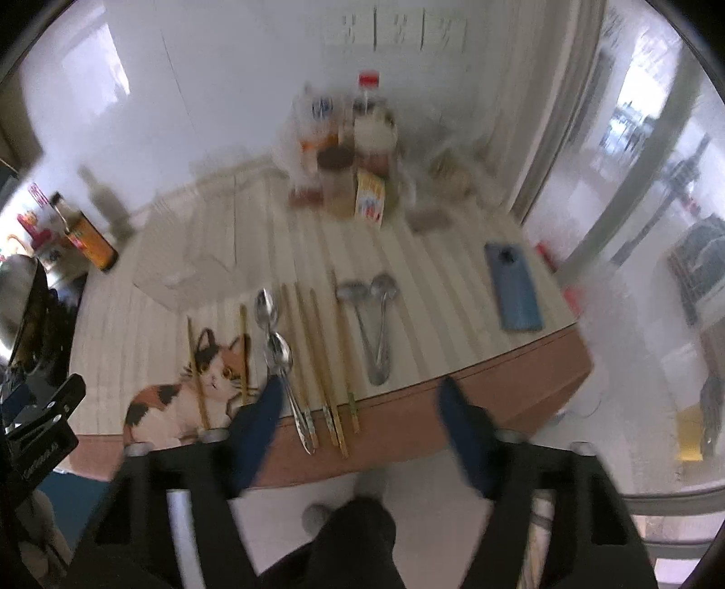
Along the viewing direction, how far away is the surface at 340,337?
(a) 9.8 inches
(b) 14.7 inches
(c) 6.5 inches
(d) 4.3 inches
b
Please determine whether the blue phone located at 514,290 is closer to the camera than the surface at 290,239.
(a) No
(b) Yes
b
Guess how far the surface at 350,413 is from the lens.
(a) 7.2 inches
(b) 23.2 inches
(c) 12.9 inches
c
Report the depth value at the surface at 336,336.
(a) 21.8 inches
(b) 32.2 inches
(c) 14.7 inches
c
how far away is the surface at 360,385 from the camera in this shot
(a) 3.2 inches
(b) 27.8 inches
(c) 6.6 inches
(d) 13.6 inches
d
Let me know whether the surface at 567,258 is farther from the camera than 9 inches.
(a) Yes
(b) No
a
